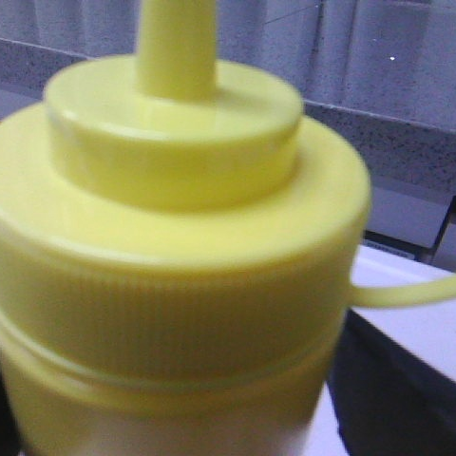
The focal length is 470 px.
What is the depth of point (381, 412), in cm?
9.2
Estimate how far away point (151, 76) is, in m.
0.063
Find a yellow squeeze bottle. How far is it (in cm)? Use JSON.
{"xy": [171, 218], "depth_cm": 5.7}
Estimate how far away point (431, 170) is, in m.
0.288
